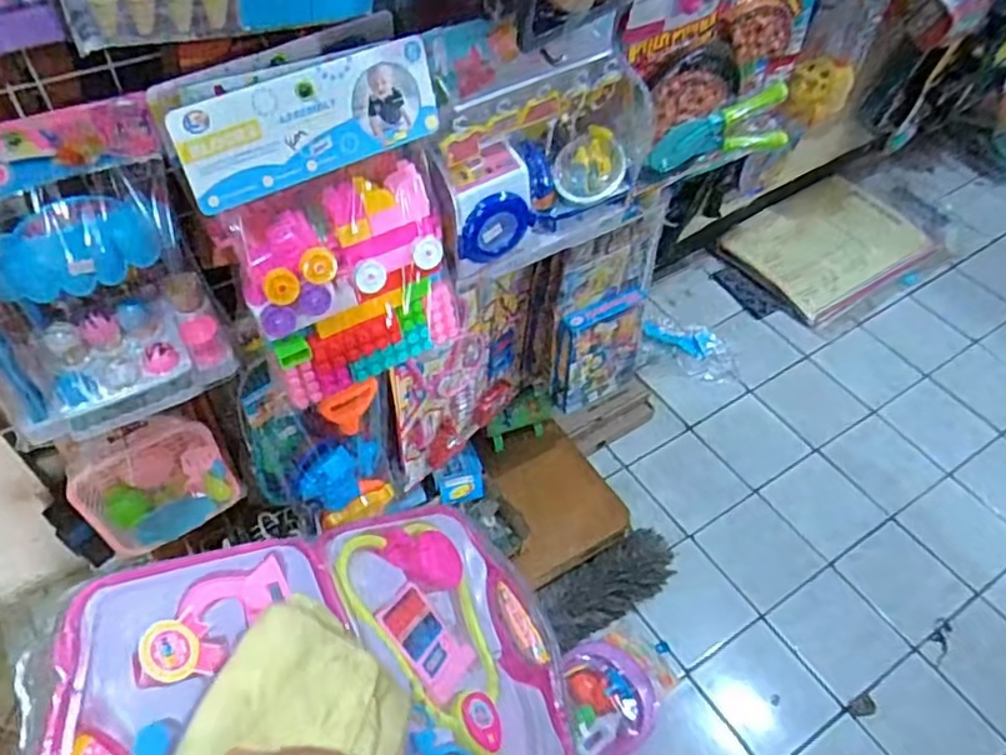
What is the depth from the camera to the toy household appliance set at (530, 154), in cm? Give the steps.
Edge pixels: (448, 201), (651, 126)
True size parallel to the image plane ≈ 22.0 cm
Size in pixels = sqrt((651 - 448)^2 + (201 - 126)^2) = 216 px
Focal length ≈ 720 px
Depth = focal length * true size / size in pixels = 720 * 22.0 / 216 = 73.3 cm
